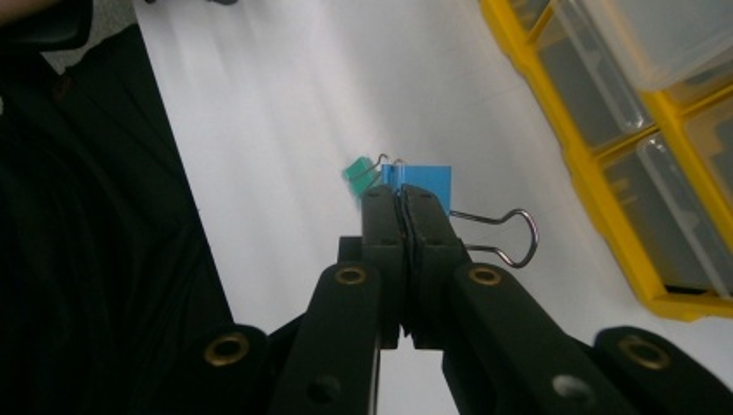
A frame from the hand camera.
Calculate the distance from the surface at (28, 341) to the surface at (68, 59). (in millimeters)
327 mm

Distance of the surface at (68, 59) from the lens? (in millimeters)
I'd say 446 mm.

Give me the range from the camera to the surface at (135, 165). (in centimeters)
The depth is 40.9 cm.

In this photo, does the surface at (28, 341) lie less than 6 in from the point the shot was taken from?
no

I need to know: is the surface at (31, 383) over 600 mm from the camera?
no

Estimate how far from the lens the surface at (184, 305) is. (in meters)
The surface at (184, 305) sits about 0.395 m away.

